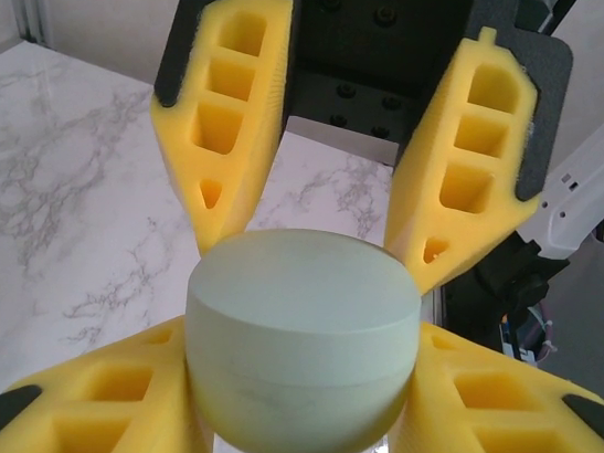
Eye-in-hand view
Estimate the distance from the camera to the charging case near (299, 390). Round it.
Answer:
Roughly 6 centimetres.
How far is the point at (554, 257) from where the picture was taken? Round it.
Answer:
Roughly 41 centimetres.
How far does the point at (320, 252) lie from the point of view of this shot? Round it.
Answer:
Roughly 8 centimetres.
